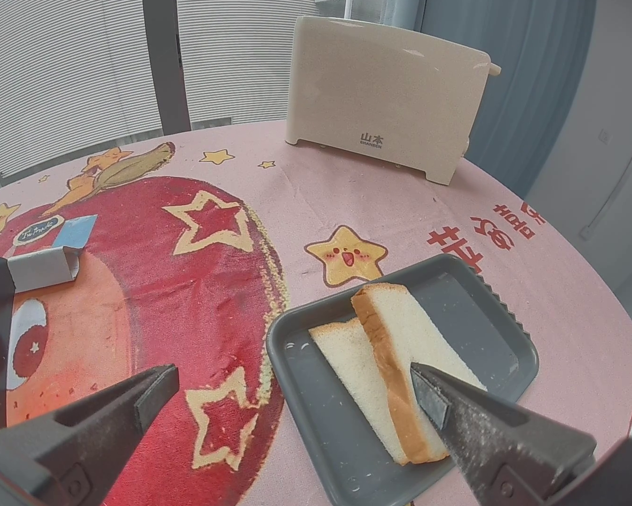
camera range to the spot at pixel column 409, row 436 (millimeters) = 86
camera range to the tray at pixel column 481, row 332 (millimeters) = 149
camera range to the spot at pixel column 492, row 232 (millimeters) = 242
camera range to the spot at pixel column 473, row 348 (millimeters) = 141
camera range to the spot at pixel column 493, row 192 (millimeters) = 315
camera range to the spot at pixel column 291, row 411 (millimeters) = 96
